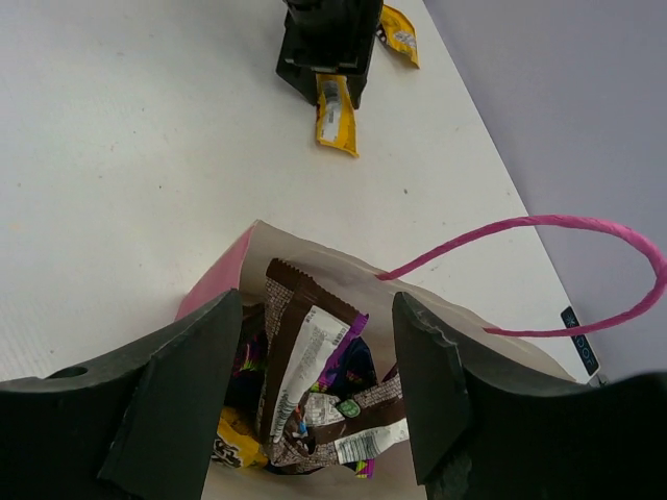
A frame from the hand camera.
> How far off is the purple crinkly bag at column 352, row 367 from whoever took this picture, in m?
0.283
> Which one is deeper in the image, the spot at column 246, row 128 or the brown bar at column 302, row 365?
spot at column 246, row 128
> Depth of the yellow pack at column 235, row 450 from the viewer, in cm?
24.3
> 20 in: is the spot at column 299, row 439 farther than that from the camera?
Nope.
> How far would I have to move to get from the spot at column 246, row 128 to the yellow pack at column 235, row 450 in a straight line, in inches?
14.2
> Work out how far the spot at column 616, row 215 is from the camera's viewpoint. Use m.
0.571
